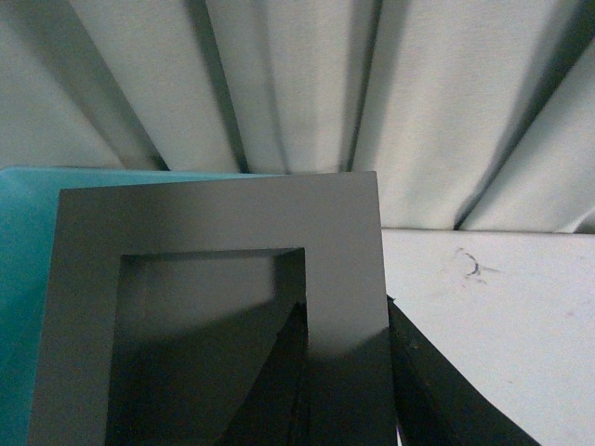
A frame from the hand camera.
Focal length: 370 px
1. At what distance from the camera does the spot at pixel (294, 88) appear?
Roughly 8.4 inches
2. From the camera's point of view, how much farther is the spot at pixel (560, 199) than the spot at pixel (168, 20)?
Roughly 3.7 inches
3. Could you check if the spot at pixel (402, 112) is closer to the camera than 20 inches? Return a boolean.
True
